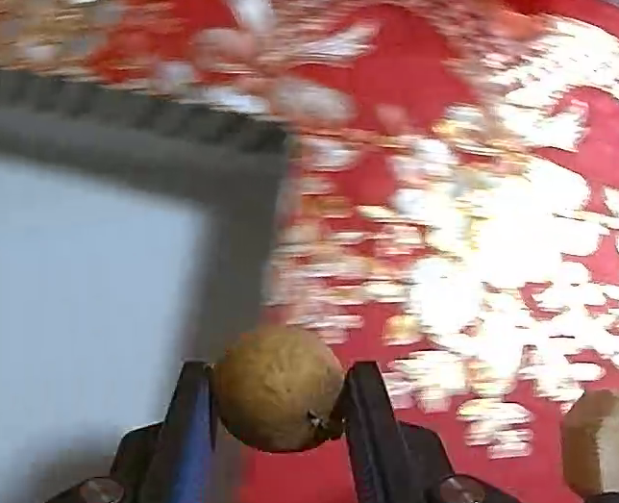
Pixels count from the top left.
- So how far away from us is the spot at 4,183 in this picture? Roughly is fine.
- 0.19 metres
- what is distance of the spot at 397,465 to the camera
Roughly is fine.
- 0.09 metres
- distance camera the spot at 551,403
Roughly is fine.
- 0.20 metres
